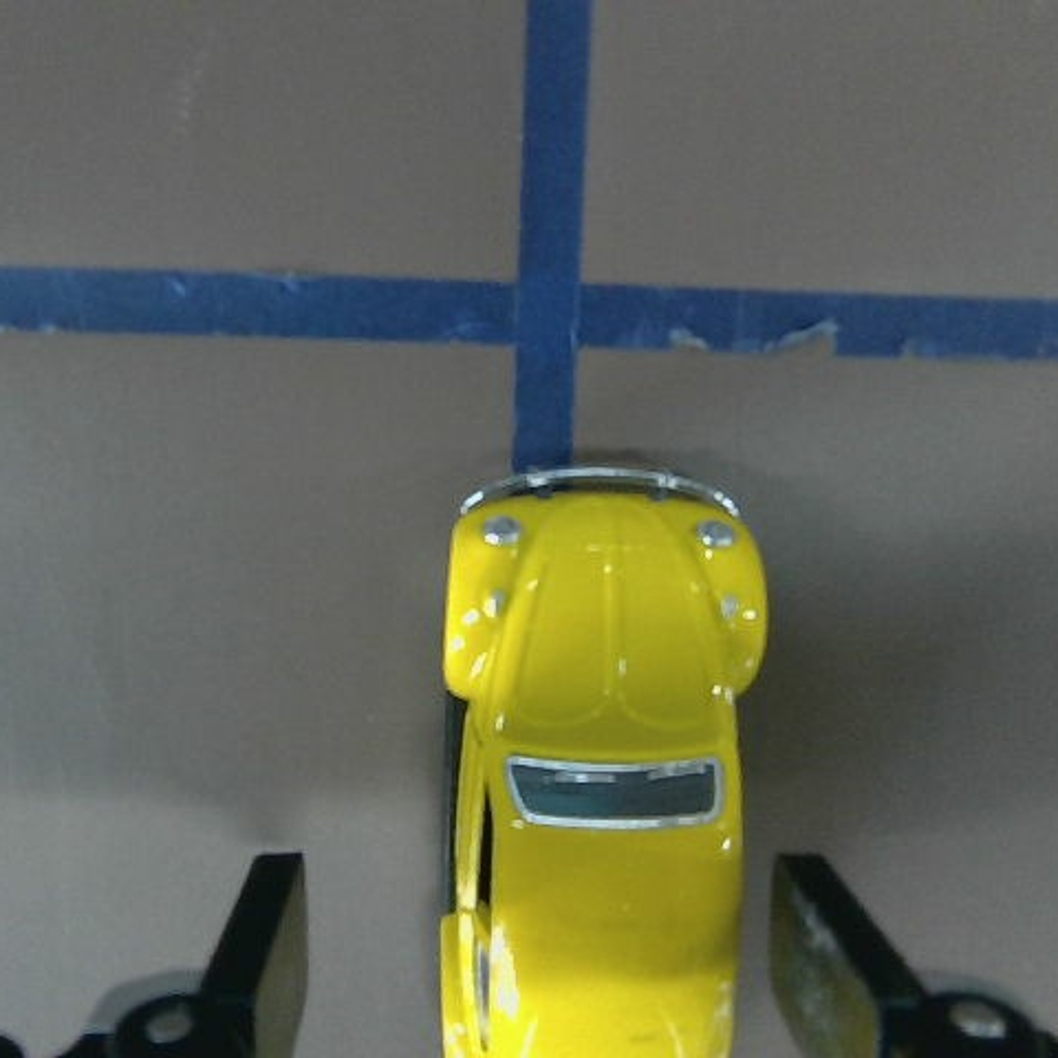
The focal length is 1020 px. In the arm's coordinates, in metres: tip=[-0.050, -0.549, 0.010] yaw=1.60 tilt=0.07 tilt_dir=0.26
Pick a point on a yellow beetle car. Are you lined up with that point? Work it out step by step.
Yellow beetle car: at (611, 728)
Spot straight below the gripper: (534, 898)
Gap right in the picture: about 0.009 m
Gap up in the picture: about 0.033 m
Picture right, in the arm's axes = (cos(yaw), sin(yaw)) = (cos(1.60), sin(1.60)) = (-0.029, 1.000)
Picture up, in the arm's axes = (-sin(yaw), cos(yaw)) = (-1.000, -0.029)
Move = gap right * picture right + gap up * picture up = 0.009 * (-0.029, 1.000) + 0.033 * (-1.000, -0.029) = (-0.033, 0.008) m
New position = tip + move = (-0.050, -0.549) + (-0.033, 0.008) = (-0.083, -0.541) m
Distance to move = sqrt((-0.033)^2 + 0.008^2) = 0.034 m
Lined up (within 0.02 m)? 0.034 >= 0.02, so no
